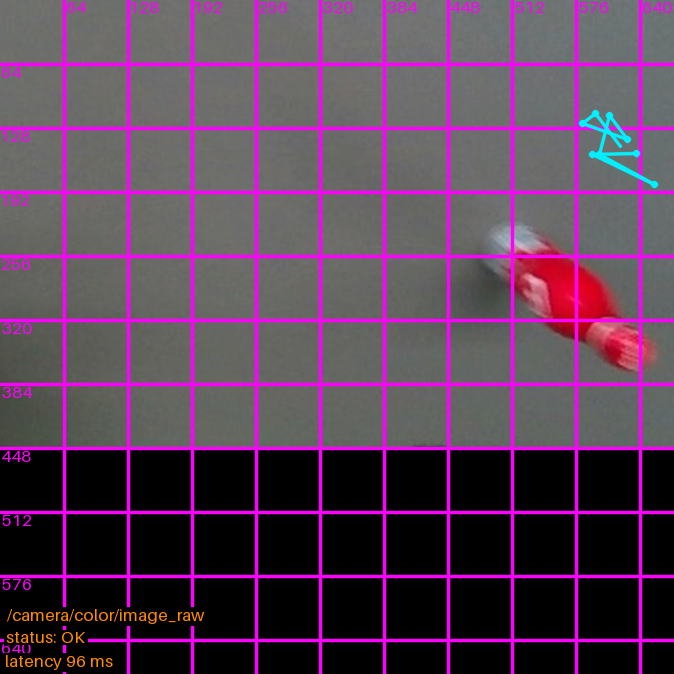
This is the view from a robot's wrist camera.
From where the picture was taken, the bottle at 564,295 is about 54 cm away.
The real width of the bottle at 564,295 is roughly 5 cm.
